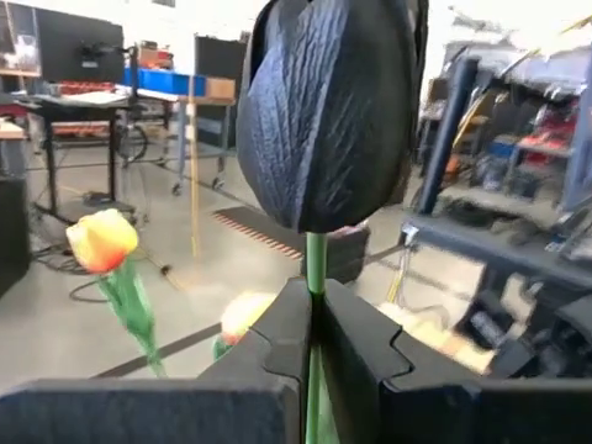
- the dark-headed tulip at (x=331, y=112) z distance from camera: 0.07 m
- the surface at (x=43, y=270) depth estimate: 2.43 m
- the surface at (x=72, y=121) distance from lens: 2.85 m
